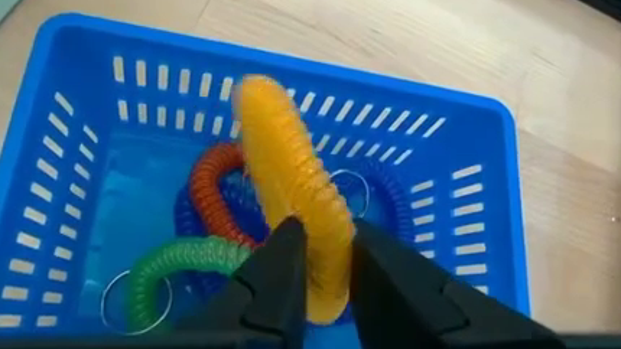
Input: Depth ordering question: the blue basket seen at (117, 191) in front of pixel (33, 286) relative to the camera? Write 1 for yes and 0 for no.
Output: 0
